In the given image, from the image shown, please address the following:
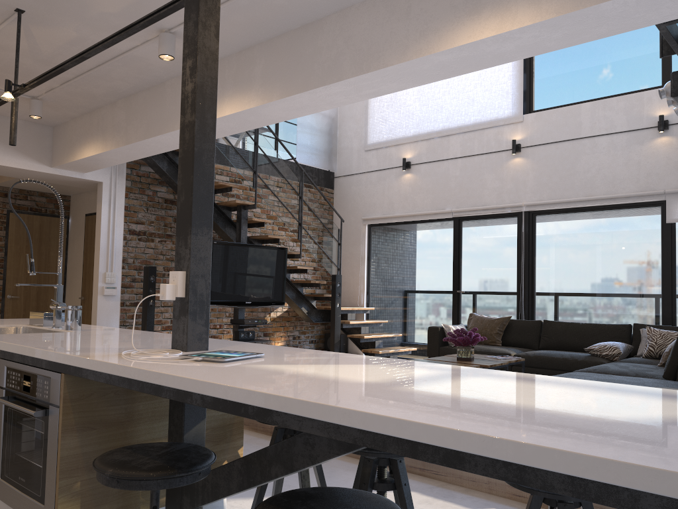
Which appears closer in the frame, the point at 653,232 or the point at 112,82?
the point at 112,82

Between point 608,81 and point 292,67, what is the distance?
15.6ft

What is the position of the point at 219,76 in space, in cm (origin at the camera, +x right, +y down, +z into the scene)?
(-89, -140, 439)

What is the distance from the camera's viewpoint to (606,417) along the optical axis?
1.12m

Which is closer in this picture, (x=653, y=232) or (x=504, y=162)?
(x=653, y=232)

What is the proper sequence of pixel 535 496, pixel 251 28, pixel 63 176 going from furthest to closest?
1. pixel 63 176
2. pixel 251 28
3. pixel 535 496

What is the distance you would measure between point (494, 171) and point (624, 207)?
1704mm

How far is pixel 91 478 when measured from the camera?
6.82 ft

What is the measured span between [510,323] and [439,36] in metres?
4.64

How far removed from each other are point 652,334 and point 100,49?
17.7 ft

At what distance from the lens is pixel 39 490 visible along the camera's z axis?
2100 mm

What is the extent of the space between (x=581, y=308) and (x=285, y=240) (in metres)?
4.24

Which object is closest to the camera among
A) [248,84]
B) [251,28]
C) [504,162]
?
[251,28]

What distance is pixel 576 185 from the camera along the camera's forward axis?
7081 mm

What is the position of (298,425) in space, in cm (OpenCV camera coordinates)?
(-9, 34, 125)

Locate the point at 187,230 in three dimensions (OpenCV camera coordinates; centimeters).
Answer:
(-56, -12, 218)

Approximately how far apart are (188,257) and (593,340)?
17.6 feet

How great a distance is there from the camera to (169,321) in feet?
24.2

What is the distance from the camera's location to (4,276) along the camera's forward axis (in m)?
7.58

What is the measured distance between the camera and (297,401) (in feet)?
4.08

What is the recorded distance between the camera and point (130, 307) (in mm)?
6985

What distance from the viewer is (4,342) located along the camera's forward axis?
7.77ft

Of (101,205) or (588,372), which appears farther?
(101,205)
